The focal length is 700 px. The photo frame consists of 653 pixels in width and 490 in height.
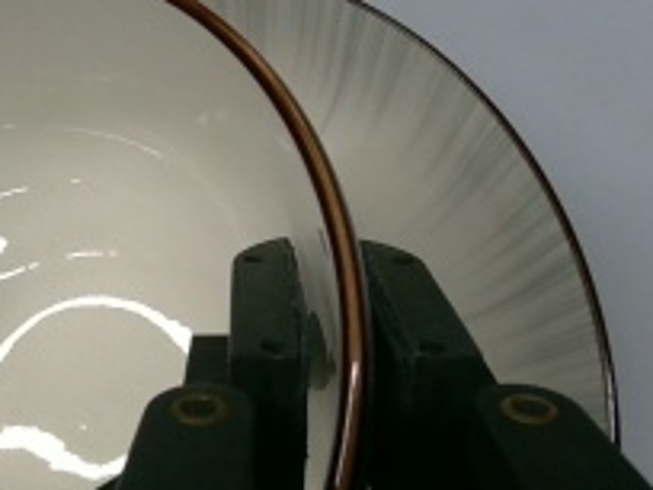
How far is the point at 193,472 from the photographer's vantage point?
0.059 m

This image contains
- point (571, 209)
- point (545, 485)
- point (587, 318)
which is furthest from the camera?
point (571, 209)

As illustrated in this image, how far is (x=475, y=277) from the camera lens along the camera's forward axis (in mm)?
126

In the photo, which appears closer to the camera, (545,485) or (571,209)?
(545,485)

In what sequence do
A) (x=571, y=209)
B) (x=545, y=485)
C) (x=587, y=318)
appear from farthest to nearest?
(x=571, y=209), (x=587, y=318), (x=545, y=485)

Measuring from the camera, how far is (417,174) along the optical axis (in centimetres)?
13.0

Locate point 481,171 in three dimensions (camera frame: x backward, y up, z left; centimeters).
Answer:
(-12.2, 1.3, -2.6)

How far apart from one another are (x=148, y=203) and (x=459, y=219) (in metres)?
0.057

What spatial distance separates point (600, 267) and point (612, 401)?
1.50 inches

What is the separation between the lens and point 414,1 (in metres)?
0.163

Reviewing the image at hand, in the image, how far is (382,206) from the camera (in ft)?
0.446

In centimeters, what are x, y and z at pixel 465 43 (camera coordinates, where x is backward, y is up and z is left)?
(-15.7, 4.4, -3.0)

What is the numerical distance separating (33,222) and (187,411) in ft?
0.281

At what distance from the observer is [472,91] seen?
121 millimetres

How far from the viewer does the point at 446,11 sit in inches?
6.32

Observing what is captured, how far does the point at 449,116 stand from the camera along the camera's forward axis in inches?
4.89

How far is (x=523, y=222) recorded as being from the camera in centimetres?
11.7

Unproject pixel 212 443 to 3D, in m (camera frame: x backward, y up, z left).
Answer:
(-0.063, -0.018, 0.010)

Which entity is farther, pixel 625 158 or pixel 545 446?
pixel 625 158

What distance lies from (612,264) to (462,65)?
0.174 ft

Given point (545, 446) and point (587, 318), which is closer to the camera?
point (545, 446)

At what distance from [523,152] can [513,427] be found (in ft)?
0.195
